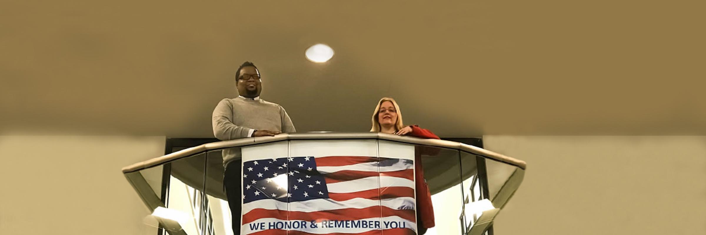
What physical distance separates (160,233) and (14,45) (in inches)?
99.1

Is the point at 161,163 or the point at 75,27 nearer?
the point at 161,163

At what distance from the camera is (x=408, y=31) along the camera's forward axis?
709 cm

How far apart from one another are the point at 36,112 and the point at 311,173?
436cm

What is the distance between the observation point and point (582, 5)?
6.85 m

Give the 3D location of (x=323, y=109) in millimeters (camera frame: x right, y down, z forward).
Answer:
(-296, -80, 8305)

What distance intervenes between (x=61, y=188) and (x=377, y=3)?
12.3ft

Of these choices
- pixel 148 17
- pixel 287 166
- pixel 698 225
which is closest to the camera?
pixel 287 166

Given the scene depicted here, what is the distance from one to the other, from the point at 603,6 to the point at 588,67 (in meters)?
0.92

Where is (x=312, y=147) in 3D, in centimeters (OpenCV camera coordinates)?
(-25, 18, 508)

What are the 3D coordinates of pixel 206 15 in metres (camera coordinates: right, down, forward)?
(-1.20, -0.85, 6.91)

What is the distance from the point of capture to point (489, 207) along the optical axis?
569 cm

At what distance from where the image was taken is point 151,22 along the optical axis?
697 cm

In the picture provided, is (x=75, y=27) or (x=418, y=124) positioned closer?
(x=75, y=27)

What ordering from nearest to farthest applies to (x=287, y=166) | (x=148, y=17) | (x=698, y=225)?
(x=287, y=166) → (x=148, y=17) → (x=698, y=225)

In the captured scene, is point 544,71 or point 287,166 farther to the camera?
point 544,71

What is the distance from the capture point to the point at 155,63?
748 centimetres

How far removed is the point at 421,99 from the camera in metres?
8.12

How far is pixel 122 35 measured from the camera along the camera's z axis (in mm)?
7086

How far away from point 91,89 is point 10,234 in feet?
5.19

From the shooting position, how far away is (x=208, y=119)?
330 inches

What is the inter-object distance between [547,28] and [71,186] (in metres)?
4.76

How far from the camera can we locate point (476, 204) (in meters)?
5.61
